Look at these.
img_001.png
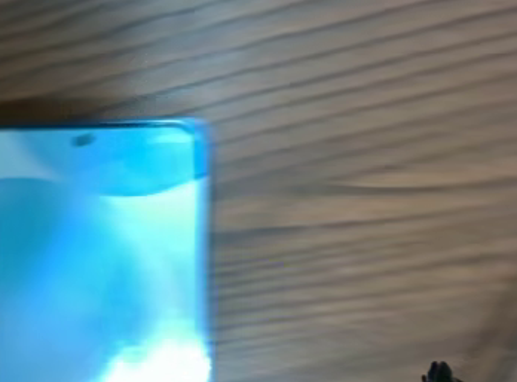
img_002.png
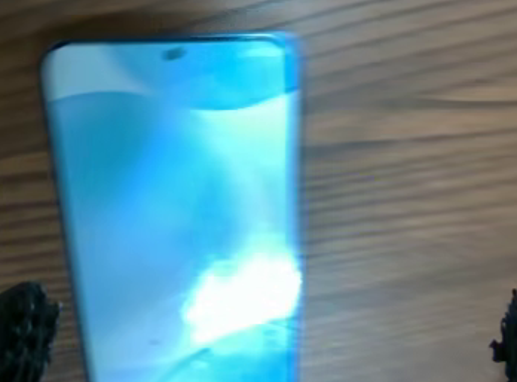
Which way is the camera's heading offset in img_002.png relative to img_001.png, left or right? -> Left
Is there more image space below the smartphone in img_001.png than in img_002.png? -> No
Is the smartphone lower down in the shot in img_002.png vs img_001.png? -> No
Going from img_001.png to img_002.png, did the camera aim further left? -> Yes
